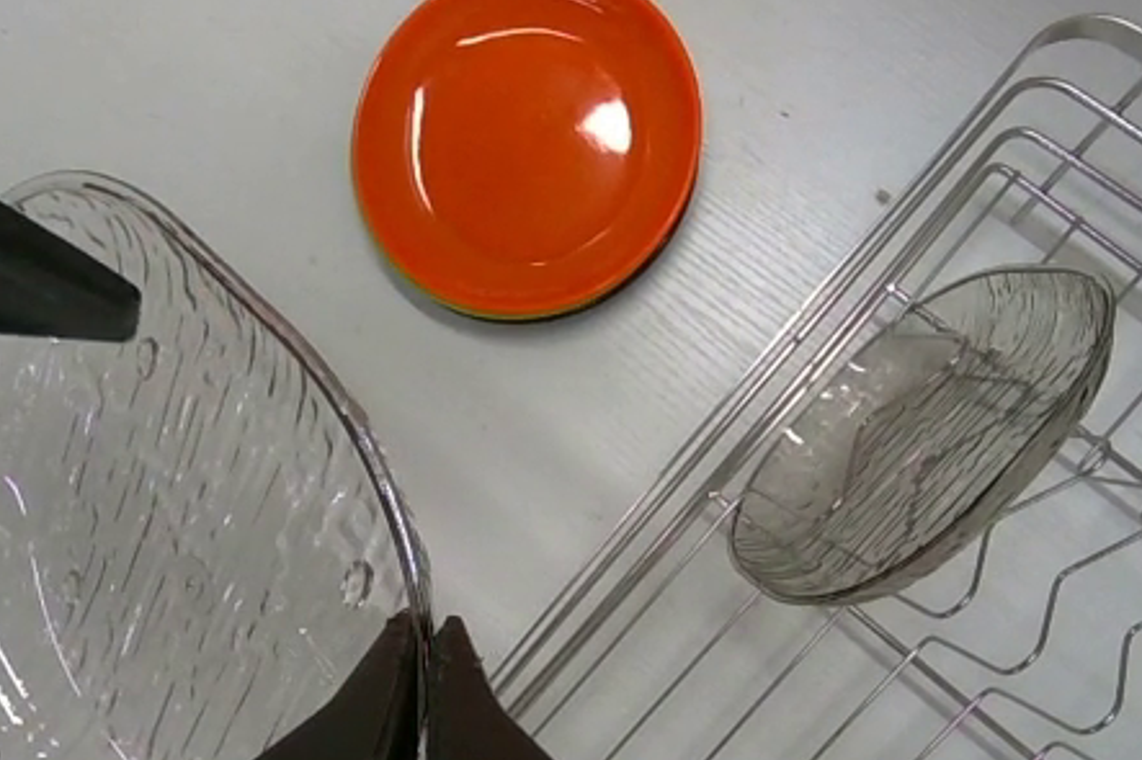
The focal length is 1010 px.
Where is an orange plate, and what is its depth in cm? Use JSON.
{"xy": [527, 137], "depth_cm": 44.5}
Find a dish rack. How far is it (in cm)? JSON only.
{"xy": [1076, 691], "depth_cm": 40.7}
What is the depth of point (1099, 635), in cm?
40.5
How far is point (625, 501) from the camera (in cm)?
44.8
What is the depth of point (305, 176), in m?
0.481
